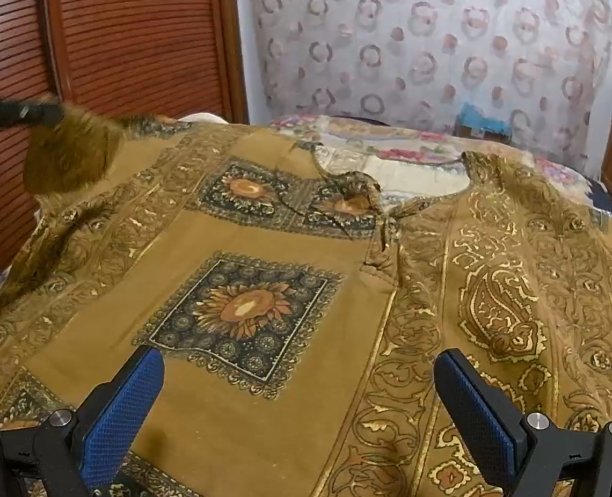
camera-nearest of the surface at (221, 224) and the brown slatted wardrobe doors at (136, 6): The surface at (221, 224).
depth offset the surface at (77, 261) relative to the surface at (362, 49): -151 cm.
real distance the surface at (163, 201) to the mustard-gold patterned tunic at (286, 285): 15 cm.
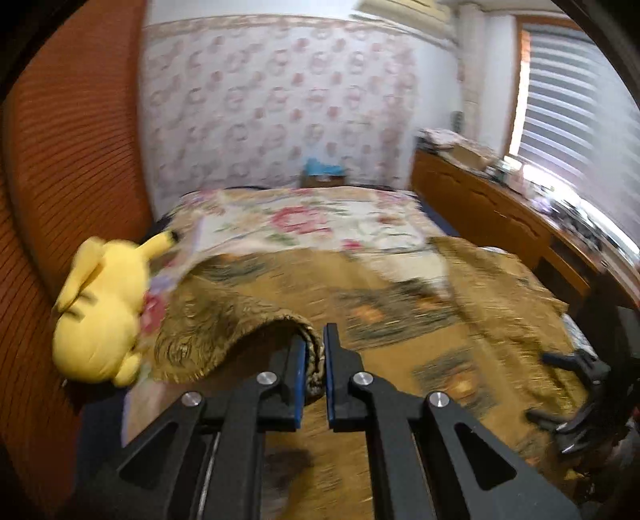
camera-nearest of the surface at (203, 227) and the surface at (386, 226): The surface at (203, 227).
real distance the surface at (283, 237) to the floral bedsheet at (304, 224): 15 cm.
